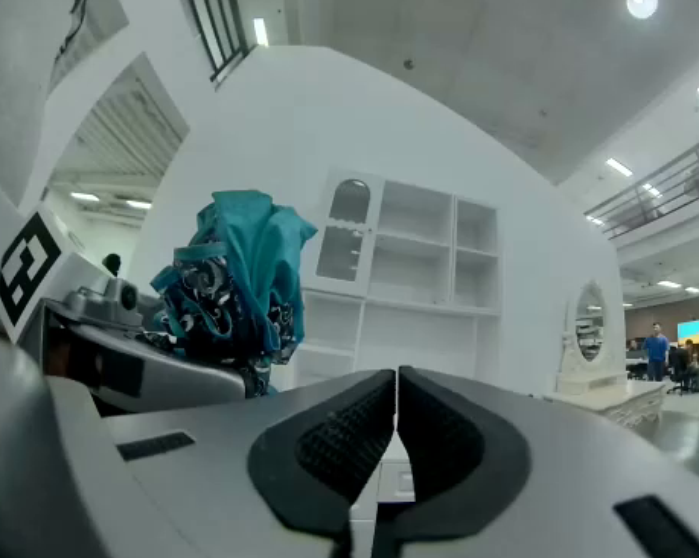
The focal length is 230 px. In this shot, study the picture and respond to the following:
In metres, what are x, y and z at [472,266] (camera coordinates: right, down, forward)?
(0.737, -0.064, 1.259)

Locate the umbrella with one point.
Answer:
(232, 271)

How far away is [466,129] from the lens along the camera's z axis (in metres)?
1.40

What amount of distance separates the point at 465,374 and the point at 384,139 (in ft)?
5.02

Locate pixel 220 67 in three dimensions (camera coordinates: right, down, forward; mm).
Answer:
(-1238, -1785, 1476)

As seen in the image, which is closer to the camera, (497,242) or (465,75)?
(497,242)

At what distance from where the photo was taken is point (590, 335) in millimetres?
1161

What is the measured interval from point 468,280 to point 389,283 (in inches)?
19.27

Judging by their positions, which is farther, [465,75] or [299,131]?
[465,75]

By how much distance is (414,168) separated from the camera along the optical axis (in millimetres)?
1285

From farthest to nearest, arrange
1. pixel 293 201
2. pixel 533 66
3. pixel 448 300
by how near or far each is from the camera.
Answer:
pixel 533 66
pixel 293 201
pixel 448 300

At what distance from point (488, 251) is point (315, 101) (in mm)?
1507

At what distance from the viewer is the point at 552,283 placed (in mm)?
1253

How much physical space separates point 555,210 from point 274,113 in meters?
2.23

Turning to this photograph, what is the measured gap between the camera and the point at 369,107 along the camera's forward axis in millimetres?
1349

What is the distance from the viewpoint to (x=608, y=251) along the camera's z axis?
1325 mm

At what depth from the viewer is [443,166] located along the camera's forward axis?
4.306 feet

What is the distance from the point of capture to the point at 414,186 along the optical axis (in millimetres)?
1106
